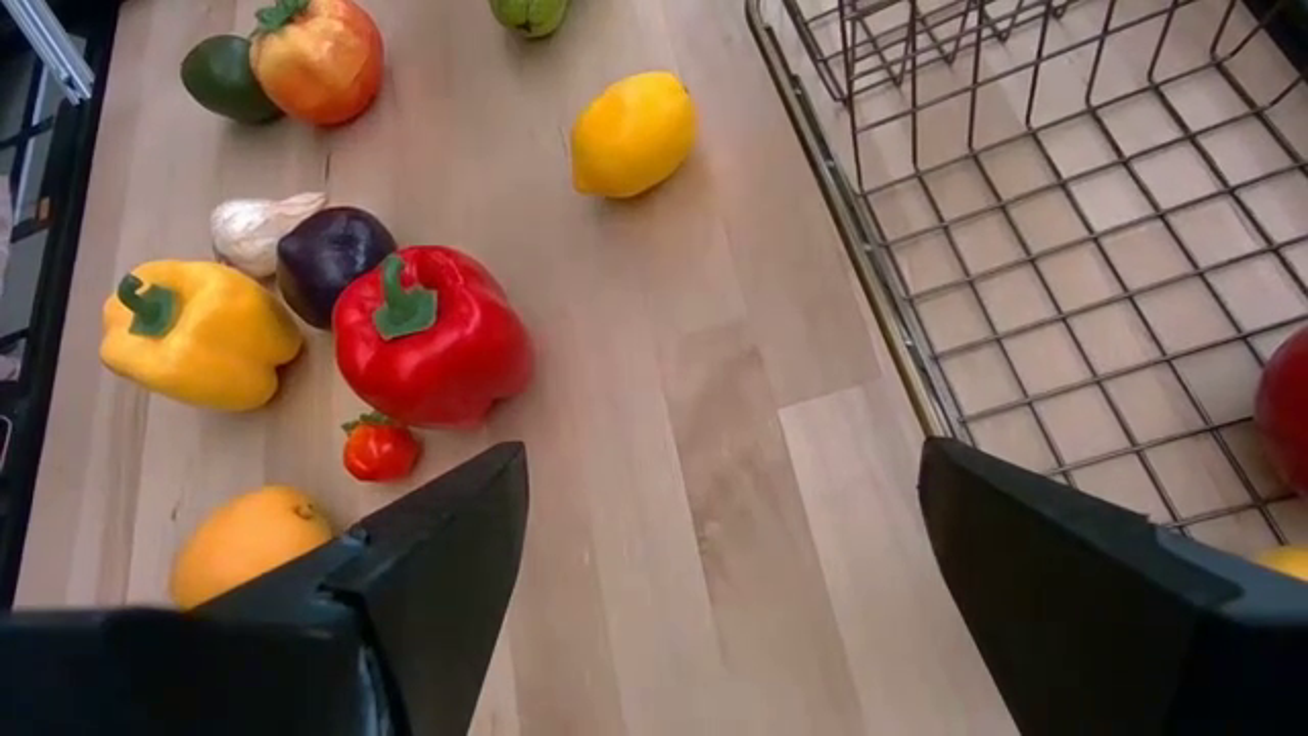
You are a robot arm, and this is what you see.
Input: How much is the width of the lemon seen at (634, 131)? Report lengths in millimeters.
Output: I'd say 59 mm.
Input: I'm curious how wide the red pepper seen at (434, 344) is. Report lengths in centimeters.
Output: It measures about 7.4 cm.
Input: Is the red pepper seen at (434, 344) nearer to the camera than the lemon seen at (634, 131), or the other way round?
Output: The red pepper, by the look of it.
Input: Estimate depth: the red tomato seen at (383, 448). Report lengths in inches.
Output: Roughly 12.6 in.
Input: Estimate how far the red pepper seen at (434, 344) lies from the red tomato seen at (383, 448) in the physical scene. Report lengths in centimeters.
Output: About 7.9 cm, straight-line.
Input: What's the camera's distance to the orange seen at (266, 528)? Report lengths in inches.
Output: Somewhere near 11.9 in.
